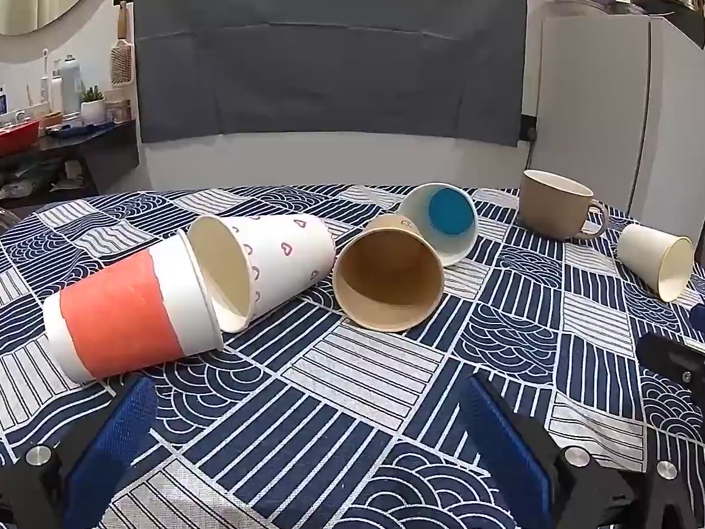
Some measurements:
In a mirrored, selfie-style preview of this shot, which way from the beige ceramic mug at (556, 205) is the heart-print cup at (257, 260): left or right?
(1) left (2) right
2
Which direction, left or right, must x grow across the image so that the brown paper cup at (386, 274) gets a larger x than the beige ceramic mug?
(1) right (2) left
2
If a laser pointer held at the heart-print cup at (257, 260) put its dot on the brown paper cup at (386, 274), in which direction across the image was it shining, right or left?
(1) left (2) right
2
